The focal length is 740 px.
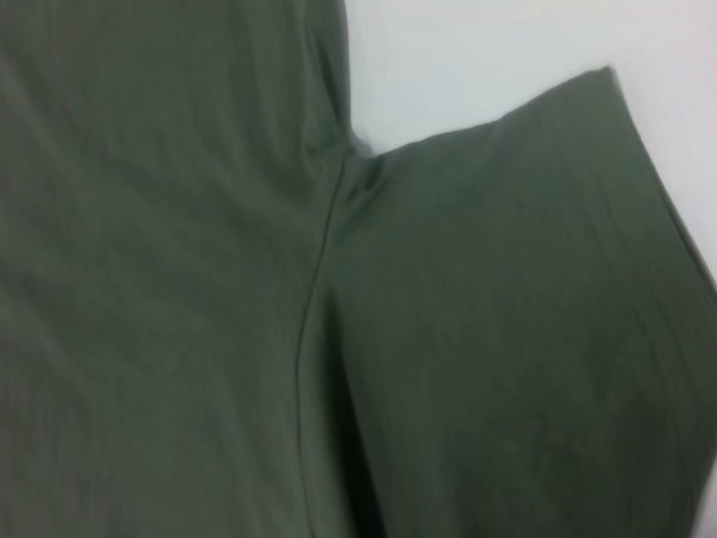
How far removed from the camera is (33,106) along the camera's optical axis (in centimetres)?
36.8

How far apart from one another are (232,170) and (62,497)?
155mm

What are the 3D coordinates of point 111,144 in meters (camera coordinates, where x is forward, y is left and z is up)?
(0.333, 0.110, 0.056)

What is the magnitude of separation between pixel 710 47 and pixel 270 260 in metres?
0.16

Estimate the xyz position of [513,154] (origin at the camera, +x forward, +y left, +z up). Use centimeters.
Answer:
(23.4, -4.8, 3.6)

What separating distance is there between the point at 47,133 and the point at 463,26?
21.4cm

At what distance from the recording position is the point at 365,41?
0.27 metres

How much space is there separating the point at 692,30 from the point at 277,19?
0.497 feet

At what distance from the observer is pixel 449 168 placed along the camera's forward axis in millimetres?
243

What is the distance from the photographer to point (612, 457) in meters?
0.20

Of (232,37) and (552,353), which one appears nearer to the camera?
(552,353)

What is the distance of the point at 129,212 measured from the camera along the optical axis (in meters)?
0.32

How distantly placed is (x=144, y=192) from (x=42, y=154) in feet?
0.25

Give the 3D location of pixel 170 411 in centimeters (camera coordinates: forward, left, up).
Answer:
(28.9, 7.2, -5.5)

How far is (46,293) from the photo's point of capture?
341mm

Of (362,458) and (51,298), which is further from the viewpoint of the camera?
(51,298)

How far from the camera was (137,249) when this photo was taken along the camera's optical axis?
0.31 meters

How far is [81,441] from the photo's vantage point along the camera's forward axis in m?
0.31

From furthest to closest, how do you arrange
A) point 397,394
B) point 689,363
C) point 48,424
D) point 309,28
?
1. point 48,424
2. point 309,28
3. point 397,394
4. point 689,363

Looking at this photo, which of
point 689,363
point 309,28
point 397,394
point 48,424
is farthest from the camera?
point 48,424

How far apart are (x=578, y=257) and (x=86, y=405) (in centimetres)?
21.1

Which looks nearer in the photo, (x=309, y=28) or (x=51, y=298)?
(x=309, y=28)

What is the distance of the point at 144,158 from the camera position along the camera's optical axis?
0.32m
